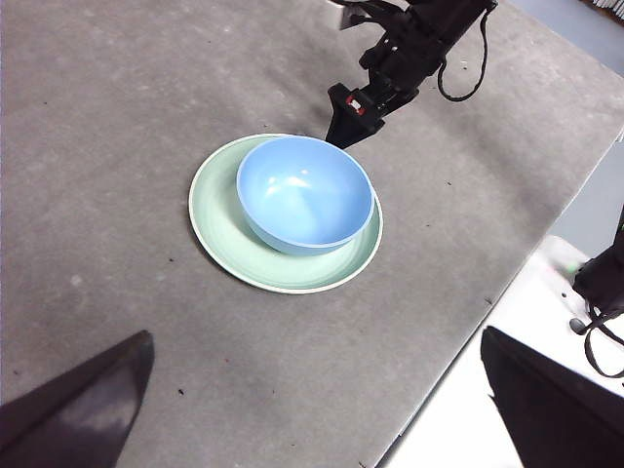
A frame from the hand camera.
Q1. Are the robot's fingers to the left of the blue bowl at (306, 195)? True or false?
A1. False.

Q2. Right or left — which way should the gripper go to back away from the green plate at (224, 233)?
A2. Right.

